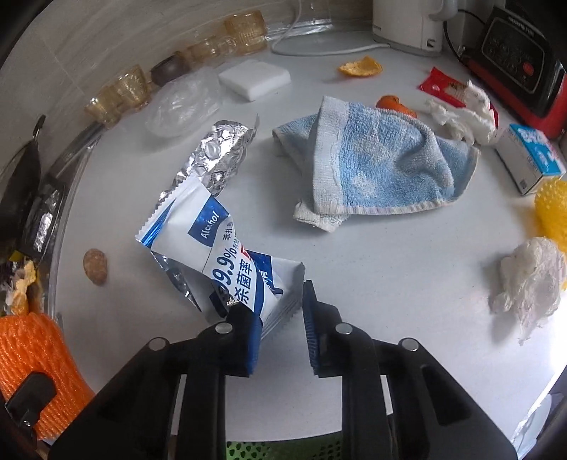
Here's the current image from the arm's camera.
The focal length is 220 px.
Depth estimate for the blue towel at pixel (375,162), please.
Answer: Roughly 12.8 cm
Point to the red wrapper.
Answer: (443,85)
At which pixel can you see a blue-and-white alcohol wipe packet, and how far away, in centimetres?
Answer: (216,247), 10.6 cm
